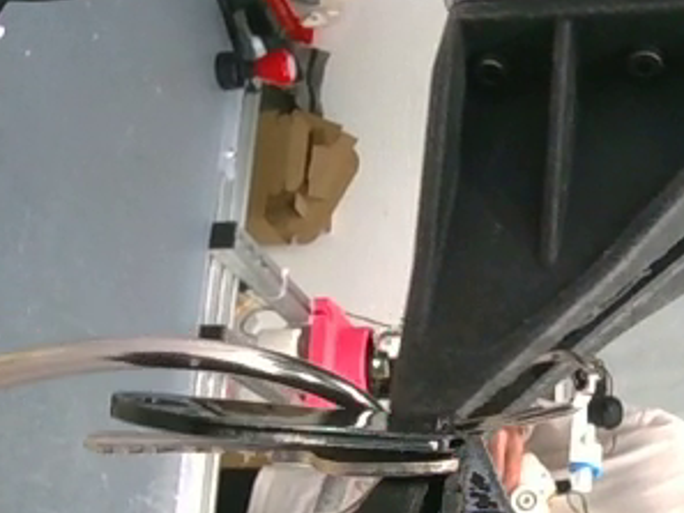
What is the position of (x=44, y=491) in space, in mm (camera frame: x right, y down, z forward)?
(-205, 165, 660)

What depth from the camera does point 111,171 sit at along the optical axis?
768 millimetres

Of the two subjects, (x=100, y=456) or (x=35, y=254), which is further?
(x=100, y=456)

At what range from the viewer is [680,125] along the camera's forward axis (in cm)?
15.9

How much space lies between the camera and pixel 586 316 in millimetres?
148

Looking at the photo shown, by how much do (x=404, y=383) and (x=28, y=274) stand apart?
1.828ft

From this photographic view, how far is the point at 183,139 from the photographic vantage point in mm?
894

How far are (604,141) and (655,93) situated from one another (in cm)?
1.5

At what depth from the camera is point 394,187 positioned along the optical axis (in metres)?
2.903

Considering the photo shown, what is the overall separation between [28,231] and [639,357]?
2579 mm

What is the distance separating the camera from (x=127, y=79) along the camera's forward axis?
0.801 metres

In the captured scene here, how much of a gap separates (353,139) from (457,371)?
8.963 ft

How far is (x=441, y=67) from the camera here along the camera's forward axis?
17.0 cm

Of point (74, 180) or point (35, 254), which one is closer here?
point (35, 254)

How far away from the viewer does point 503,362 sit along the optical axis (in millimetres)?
144

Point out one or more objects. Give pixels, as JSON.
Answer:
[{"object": "dark flat key", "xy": [242, 422]}, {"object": "thin silvery keyring", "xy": [93, 360]}]

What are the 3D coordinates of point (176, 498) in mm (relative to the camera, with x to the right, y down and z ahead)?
(-149, 222, 843)

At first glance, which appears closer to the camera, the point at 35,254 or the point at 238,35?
the point at 35,254
